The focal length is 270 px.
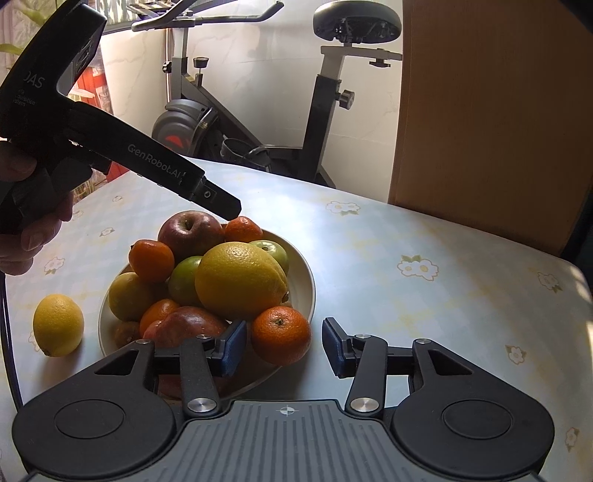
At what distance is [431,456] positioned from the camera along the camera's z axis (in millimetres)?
37

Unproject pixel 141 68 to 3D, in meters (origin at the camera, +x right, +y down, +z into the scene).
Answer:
(-0.687, -0.905, 0.948)

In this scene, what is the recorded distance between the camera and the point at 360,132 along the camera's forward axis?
36.56 inches

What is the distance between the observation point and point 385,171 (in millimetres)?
981

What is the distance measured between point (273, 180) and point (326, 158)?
0.71 metres

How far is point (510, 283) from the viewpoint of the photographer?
23.8cm

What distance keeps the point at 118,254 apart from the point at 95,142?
25.6 centimetres

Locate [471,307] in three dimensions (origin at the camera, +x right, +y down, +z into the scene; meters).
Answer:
(0.182, 0.047, 0.223)

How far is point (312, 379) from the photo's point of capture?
0.19 m

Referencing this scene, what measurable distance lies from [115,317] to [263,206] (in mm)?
239

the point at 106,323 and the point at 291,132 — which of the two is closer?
the point at 106,323

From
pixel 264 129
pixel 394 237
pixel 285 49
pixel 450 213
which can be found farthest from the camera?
pixel 264 129

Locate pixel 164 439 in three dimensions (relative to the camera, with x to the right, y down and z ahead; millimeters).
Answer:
(-25, 37, 44)

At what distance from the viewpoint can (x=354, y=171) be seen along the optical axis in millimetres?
1043

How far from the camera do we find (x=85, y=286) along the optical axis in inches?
10.74

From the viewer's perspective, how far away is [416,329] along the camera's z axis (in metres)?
0.21

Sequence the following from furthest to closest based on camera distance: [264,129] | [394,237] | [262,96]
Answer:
[264,129] > [262,96] > [394,237]

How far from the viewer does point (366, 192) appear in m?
1.07

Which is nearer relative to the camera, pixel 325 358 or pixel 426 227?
pixel 325 358

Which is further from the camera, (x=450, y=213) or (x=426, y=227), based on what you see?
(x=450, y=213)

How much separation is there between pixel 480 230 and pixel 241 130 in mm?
773

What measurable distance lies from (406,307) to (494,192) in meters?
0.24

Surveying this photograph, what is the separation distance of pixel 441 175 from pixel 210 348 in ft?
1.22
